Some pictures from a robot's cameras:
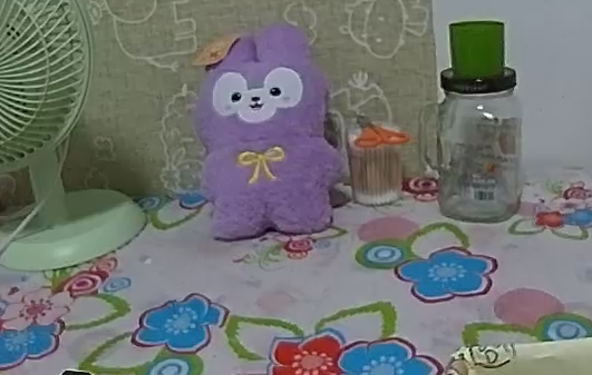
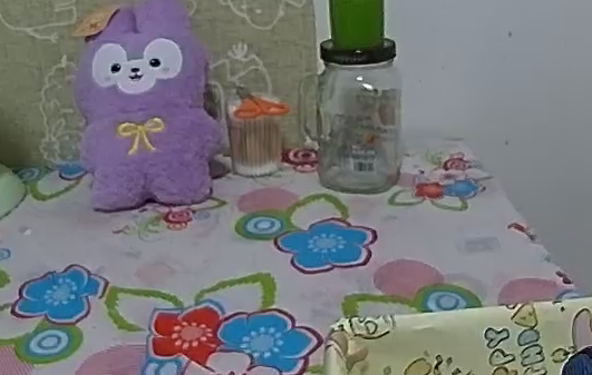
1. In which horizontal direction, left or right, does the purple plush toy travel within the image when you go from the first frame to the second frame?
Left
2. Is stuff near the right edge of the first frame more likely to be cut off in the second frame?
No
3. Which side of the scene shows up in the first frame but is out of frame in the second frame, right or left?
Left
